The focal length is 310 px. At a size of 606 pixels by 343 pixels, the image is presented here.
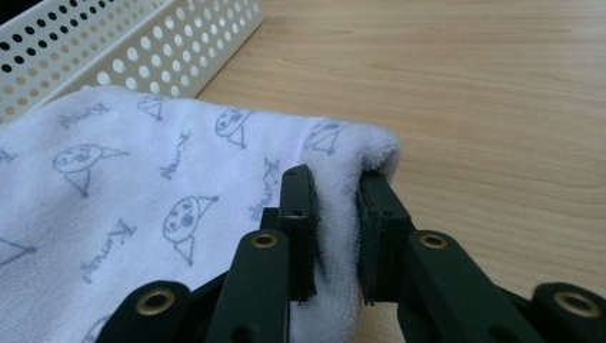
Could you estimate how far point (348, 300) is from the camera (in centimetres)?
7.9

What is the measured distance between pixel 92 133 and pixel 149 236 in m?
0.07

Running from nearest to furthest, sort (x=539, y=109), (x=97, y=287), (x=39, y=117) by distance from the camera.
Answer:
(x=97, y=287) → (x=39, y=117) → (x=539, y=109)

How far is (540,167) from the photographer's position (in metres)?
0.17

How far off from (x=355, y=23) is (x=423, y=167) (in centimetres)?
19.9

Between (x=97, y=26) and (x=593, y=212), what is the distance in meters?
0.50

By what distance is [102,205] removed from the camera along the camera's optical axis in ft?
0.38

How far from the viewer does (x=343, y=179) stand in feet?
0.29

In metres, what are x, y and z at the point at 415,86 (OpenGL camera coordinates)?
(0.087, 0.066, -0.240)

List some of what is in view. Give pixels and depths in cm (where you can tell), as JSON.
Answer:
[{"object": "white basket", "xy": [107, 49]}, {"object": "printed towel", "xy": [142, 207], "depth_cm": 11.5}]

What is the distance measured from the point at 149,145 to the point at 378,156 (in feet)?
0.34

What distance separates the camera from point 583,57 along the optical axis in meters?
0.22

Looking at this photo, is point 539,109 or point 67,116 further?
point 539,109

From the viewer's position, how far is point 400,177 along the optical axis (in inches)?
7.51

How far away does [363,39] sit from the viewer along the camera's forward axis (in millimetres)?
297

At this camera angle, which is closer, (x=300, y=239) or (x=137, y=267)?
(x=300, y=239)

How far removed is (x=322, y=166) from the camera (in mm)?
93

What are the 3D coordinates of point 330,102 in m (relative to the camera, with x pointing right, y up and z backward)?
(0.023, 0.055, -0.250)
